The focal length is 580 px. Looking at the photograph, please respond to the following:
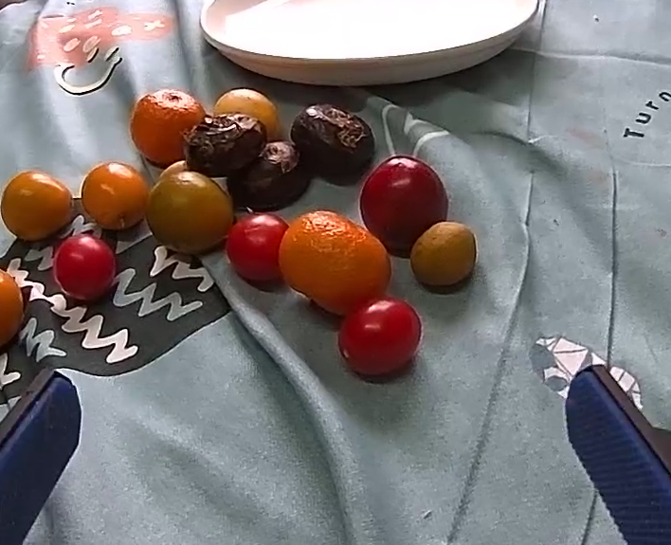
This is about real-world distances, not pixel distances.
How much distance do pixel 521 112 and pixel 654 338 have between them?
0.536 feet

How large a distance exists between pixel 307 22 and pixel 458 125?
0.615ft

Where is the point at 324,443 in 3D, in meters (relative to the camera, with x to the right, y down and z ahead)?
(-0.003, 0.055, 0.181)

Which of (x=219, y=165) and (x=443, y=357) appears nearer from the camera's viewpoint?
(x=443, y=357)

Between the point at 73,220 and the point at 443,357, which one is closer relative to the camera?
the point at 443,357

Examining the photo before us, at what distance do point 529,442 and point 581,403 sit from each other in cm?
7.9

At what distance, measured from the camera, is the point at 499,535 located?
162mm

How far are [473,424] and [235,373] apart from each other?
9.0cm

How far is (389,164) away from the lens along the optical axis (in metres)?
0.255

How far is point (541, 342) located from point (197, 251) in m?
0.160

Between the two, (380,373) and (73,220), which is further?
(73,220)

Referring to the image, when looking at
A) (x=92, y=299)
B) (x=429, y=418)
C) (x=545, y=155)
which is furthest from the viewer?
(x=545, y=155)

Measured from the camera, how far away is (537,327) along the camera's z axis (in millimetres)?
219

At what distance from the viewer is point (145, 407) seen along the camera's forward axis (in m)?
0.210

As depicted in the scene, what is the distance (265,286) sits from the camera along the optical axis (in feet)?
0.835

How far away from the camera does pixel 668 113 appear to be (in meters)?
0.297

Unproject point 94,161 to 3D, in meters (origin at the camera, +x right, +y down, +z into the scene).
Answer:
(-0.151, -0.067, 0.337)

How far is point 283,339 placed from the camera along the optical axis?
0.233 meters

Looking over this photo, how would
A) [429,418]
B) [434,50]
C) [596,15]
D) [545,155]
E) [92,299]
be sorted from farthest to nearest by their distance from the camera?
[596,15], [434,50], [545,155], [92,299], [429,418]

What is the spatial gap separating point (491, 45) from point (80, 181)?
0.870 feet

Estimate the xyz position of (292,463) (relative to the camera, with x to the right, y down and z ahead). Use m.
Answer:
(-0.014, 0.066, 0.192)

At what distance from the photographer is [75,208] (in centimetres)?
30.5

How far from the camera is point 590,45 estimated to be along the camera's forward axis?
36.4 cm
